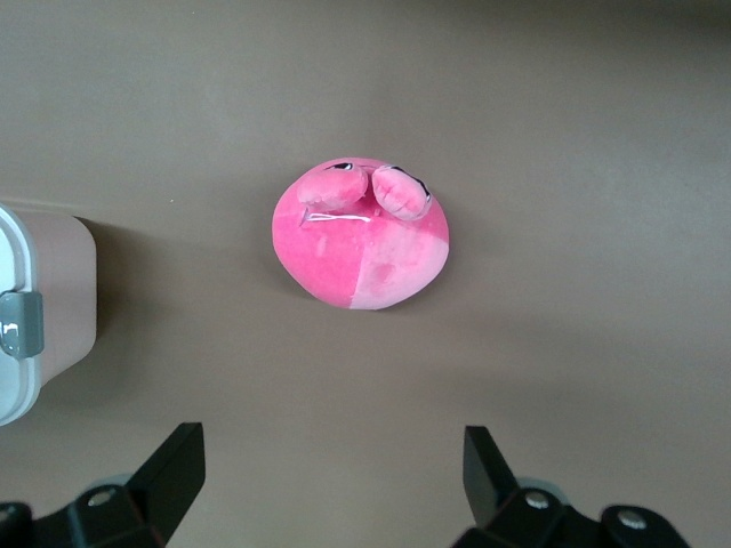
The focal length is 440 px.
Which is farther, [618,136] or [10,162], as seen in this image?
[10,162]

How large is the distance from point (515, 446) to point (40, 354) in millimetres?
565

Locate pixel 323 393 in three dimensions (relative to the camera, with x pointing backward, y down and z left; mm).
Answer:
(-580, 154, 58)

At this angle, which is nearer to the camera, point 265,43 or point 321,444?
point 265,43

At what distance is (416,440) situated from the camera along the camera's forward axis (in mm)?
585

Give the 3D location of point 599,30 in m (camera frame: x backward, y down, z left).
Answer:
(-0.491, -0.276, -0.259)

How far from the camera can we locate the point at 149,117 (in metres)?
0.53

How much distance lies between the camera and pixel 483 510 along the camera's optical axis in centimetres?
12.9

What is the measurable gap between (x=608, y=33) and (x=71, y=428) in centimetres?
84.3

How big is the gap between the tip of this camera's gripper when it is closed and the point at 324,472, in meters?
0.48

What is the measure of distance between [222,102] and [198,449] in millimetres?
473

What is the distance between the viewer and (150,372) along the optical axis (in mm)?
586

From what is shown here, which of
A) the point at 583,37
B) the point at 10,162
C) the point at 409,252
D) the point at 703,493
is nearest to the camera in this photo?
the point at 409,252

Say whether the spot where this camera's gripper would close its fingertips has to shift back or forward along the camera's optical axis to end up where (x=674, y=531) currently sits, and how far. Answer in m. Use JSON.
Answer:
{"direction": "back", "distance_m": 0.069}

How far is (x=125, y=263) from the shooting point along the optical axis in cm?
56.1

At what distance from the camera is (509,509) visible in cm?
10.3

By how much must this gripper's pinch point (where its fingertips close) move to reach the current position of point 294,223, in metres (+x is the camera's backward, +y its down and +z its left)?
(-0.271, -0.111, 0.062)

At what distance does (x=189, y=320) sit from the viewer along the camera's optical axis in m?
0.57

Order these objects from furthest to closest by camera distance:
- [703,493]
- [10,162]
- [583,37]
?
[703,493]
[10,162]
[583,37]

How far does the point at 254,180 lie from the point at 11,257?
0.25 m

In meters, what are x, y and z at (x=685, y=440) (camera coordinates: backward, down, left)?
(-0.569, 0.214, -0.413)

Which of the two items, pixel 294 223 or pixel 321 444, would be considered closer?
pixel 294 223

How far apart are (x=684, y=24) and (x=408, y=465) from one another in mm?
620

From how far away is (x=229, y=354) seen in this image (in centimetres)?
57.6

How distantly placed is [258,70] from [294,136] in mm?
85

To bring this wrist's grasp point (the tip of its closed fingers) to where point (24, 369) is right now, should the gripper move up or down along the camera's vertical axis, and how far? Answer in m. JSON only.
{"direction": "down", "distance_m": 0.034}

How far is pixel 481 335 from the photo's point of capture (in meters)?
0.56
